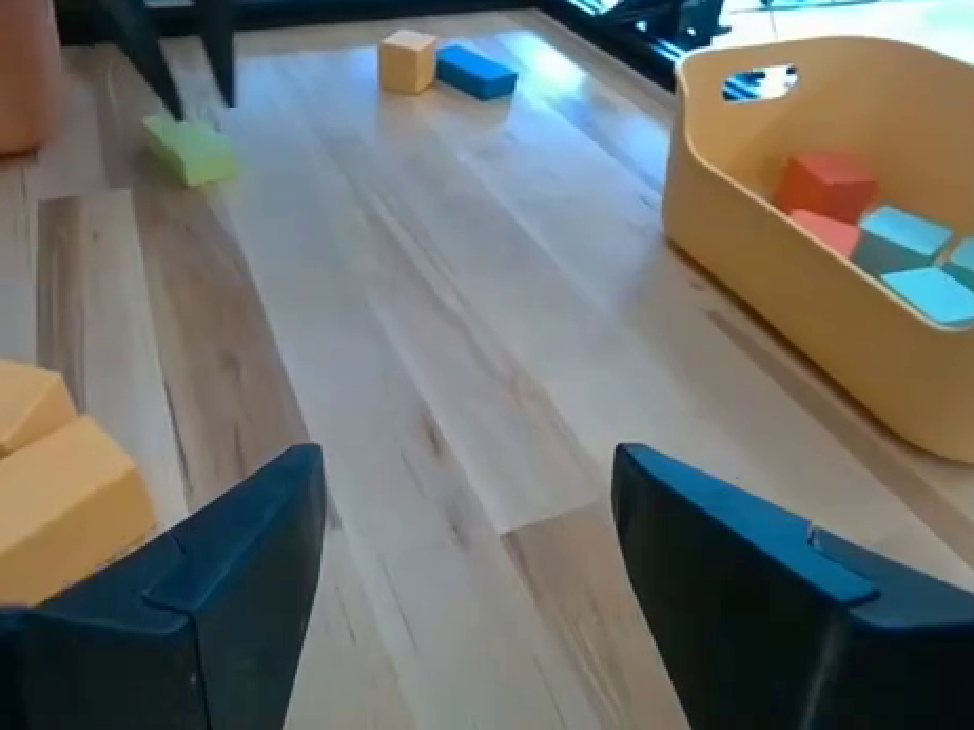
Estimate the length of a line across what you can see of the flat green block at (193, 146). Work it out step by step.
Actual size ≈ 4.1 cm
Endpoints: (157, 155), (229, 139)
Size in pixels = √((229 - 157)² + (155 - 139)²) = 74 px
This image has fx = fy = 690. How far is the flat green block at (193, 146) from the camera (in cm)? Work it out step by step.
Depth = focal length × actual size / size in pixels = 690 × 4.1 / 74 = 38.2 cm
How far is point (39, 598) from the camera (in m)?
0.182
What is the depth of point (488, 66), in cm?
46.0
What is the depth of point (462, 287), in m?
0.304
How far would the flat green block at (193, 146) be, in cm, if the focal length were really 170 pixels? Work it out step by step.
Depth = focal length × actual size / size in pixels = 170 × 4.1 / 74 = 9.4 cm
